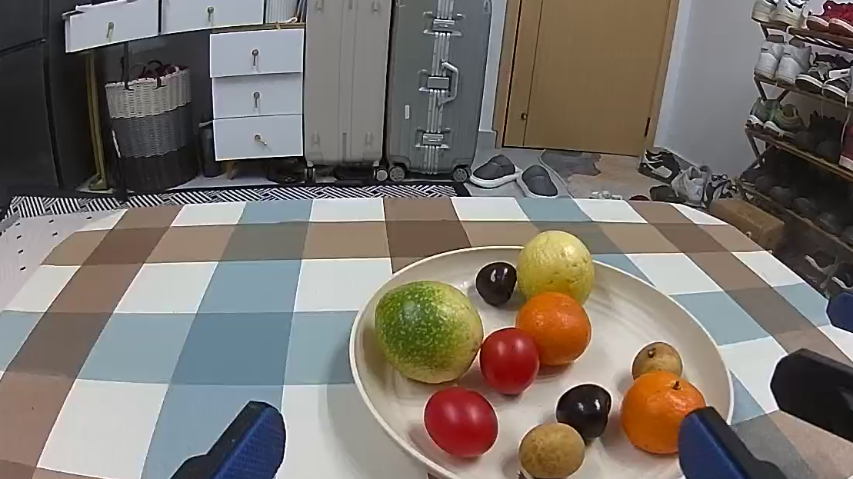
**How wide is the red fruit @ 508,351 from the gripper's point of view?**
33 mm

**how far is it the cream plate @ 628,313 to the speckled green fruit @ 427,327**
169 mm

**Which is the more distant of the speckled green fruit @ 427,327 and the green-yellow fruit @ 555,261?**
The green-yellow fruit

